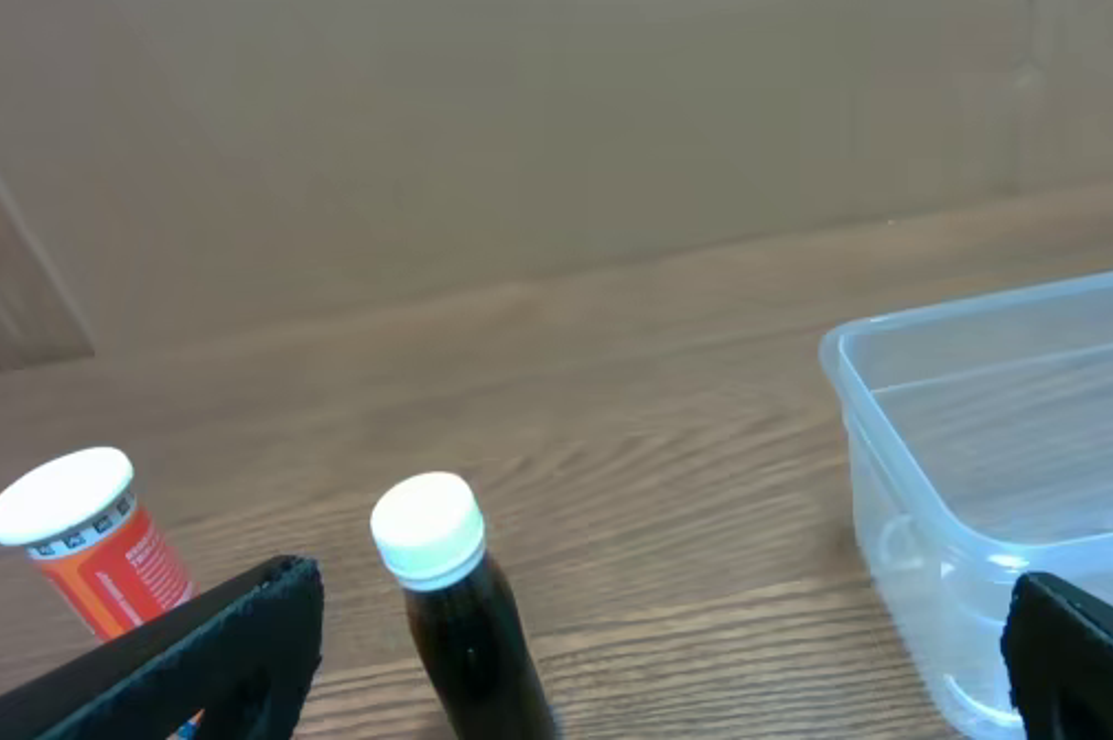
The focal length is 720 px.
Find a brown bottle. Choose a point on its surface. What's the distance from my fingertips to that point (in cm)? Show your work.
Where the fingertips would meet: at (657, 599), depth ~ 9.5 cm
Brown bottle: at (426, 520), depth ~ 20.2 cm
Forward = object depth - fingertip depth = 20.2 - 9.5 = 10.7 cm
Right of the fingertips ~ -6.6 cm
Down from the fingertips ~ 1.6 cm
Straight-line distance = sqrt(forward**2 + right**2 + down**2) = sqrt(10.7**2 + (-6.6)**2 + 1.6**2) = 12.7 cm
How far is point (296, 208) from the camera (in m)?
0.576
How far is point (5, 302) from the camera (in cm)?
58.7
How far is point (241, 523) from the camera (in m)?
0.391
